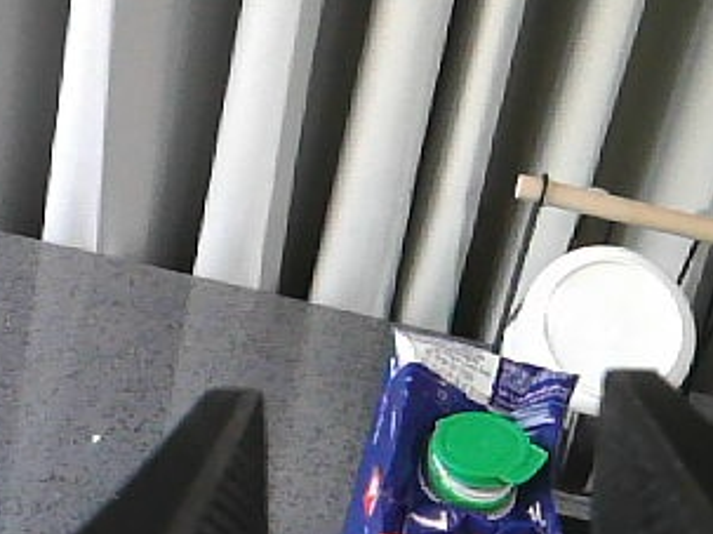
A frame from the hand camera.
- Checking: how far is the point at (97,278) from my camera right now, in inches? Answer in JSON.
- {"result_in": 31.1}
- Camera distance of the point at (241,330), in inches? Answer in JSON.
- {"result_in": 30.1}
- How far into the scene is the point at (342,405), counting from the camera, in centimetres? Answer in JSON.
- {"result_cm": 71.3}
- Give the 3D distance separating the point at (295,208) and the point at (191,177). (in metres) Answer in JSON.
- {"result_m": 0.078}
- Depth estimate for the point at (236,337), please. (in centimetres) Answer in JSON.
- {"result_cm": 75.9}
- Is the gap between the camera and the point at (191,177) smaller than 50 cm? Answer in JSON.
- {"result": false}
